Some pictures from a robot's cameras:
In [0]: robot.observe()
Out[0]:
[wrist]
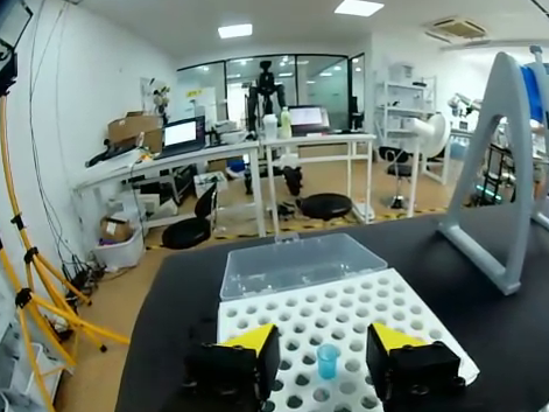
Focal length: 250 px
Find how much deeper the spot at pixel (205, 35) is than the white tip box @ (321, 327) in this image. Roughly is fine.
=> 12 feet
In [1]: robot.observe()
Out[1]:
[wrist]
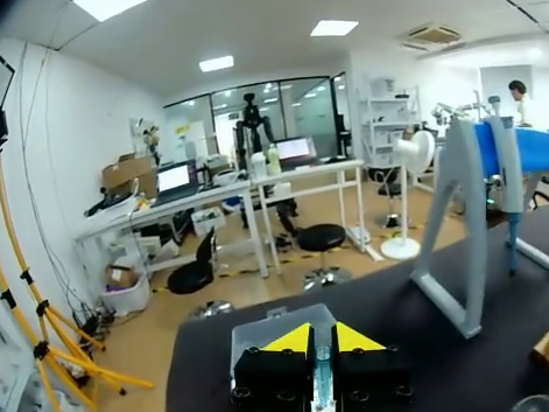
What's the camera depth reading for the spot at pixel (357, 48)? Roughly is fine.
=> 13 feet
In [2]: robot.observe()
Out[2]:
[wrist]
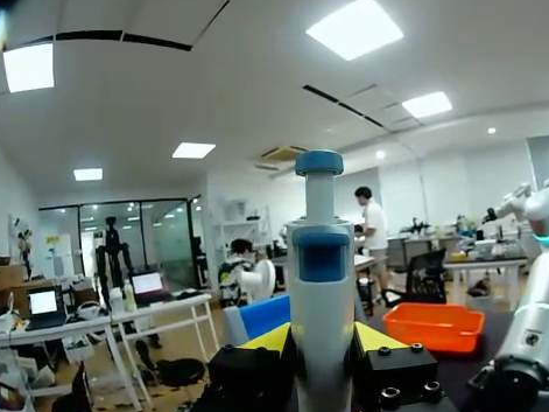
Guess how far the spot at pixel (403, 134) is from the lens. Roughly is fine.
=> 12 feet
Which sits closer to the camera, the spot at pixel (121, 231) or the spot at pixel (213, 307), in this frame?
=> the spot at pixel (213, 307)
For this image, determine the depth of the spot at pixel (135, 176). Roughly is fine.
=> 15 feet
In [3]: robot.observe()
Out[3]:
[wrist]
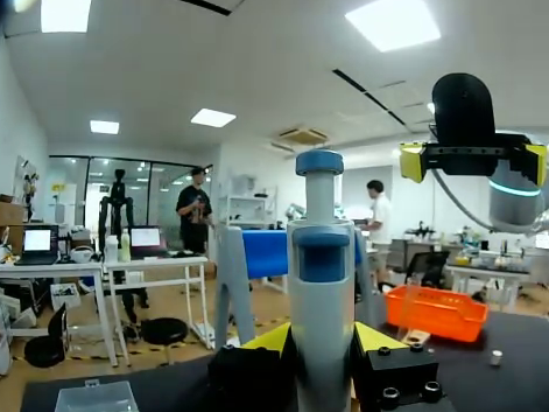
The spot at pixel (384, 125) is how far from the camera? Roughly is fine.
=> 12 feet
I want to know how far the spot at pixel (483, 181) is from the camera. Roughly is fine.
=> 12 feet
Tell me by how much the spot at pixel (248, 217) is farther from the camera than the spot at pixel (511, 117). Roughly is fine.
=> 10 feet
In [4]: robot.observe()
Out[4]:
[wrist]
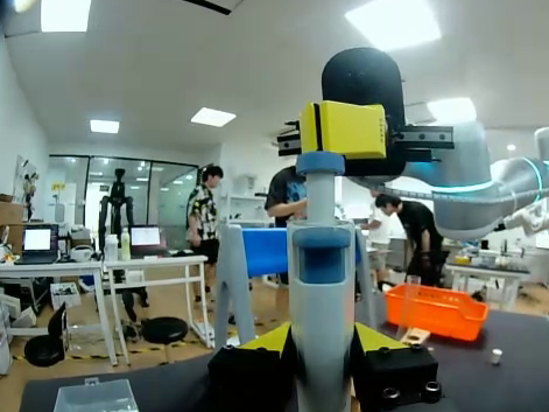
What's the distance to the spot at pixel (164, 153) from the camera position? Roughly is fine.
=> 18 feet
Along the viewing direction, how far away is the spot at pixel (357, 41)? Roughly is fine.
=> 6 feet
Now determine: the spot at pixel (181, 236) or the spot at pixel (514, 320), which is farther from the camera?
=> the spot at pixel (181, 236)
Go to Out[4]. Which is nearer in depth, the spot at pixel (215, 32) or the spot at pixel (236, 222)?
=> the spot at pixel (215, 32)
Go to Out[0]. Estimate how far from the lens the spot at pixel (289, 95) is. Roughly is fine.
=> 18 feet
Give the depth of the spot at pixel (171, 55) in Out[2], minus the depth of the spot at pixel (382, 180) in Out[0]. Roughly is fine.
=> -4 feet
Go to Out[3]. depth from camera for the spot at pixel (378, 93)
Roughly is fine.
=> 9 feet
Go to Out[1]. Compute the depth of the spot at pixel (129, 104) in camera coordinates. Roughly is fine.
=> 11 feet
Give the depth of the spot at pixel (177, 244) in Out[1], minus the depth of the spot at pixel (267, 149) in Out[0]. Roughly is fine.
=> 4 feet
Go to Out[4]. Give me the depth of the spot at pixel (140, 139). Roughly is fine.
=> 15 feet
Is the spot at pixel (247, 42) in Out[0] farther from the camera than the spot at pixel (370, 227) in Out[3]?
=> yep
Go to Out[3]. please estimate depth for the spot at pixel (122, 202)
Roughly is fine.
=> 8 feet
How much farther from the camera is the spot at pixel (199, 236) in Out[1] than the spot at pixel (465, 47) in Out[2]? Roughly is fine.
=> 6 feet
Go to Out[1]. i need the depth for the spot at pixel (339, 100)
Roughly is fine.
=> 18 feet
